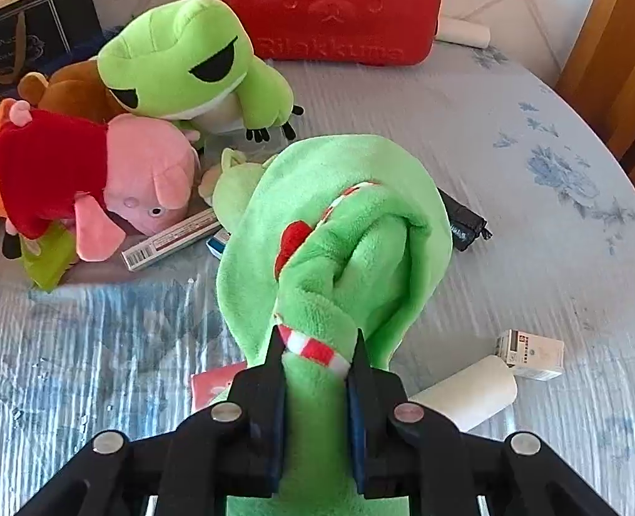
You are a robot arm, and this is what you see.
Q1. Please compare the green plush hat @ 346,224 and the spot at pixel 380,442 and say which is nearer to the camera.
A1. The spot at pixel 380,442

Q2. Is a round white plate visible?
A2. No

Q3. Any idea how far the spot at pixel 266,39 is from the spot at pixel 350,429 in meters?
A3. About 0.470 m

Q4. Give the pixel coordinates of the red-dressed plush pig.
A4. 64,174

